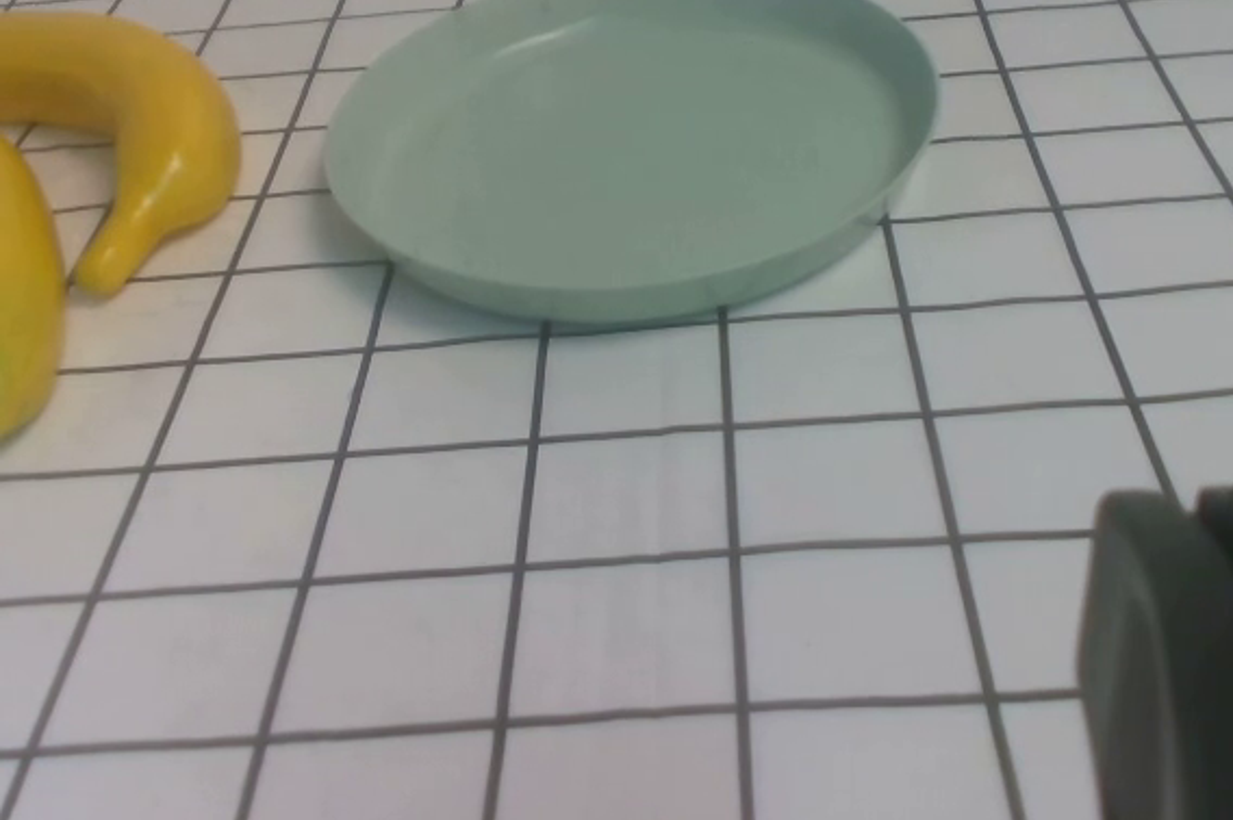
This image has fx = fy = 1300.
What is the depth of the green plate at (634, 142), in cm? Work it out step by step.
Actual span ~ 18.4 cm
Edge pixels: (331, 182), (936, 106)
Apparent span = sqrt((936 - 331)**2 + (182 - 106)**2) = 610 px
Depth = focal length * actual span / apparent span = 1300 * 18.4 / 610 = 39.2 cm
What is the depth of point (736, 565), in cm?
28.3
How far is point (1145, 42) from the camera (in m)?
0.456
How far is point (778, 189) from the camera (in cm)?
38.8
